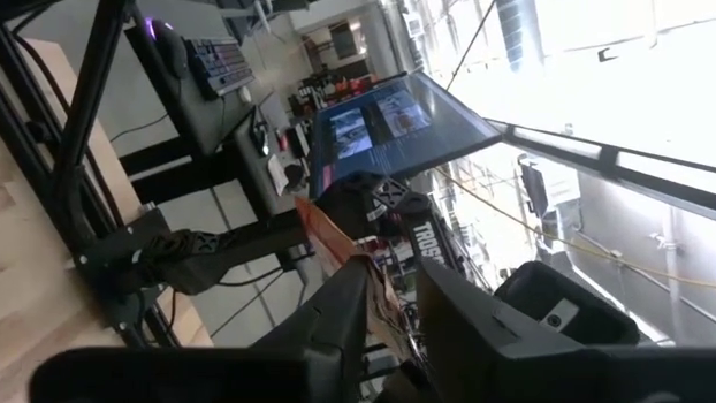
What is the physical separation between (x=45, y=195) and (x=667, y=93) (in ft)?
10.76

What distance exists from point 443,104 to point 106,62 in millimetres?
781

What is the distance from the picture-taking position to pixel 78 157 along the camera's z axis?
18.18 inches

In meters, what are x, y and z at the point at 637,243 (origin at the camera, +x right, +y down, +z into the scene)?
(2.457, 0.370, 3.263)

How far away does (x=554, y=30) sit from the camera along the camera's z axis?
3.40 metres

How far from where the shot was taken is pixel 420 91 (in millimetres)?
1161

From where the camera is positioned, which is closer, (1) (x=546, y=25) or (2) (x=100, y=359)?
(2) (x=100, y=359)

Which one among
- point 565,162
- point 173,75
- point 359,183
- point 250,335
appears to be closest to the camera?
point 359,183

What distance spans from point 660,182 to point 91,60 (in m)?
1.98

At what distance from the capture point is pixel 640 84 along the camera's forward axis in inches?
105.20

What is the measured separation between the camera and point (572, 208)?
12.866 feet

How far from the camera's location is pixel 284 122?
51.53 inches

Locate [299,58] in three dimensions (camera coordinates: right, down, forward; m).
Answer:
(-0.726, -1.786, 4.628)

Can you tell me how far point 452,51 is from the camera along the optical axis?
4538mm

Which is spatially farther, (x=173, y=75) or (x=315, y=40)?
(x=315, y=40)

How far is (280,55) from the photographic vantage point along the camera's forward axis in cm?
453.7

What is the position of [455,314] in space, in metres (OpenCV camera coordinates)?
(0.019, 0.022, 0.073)

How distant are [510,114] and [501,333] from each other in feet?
14.16

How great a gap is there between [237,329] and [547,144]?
250.3 centimetres

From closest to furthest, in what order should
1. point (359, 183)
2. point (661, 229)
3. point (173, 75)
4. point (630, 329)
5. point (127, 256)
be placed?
1. point (630, 329)
2. point (359, 183)
3. point (127, 256)
4. point (173, 75)
5. point (661, 229)

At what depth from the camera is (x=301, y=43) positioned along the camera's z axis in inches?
182.48

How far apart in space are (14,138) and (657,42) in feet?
10.84

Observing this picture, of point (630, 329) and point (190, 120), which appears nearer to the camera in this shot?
point (630, 329)
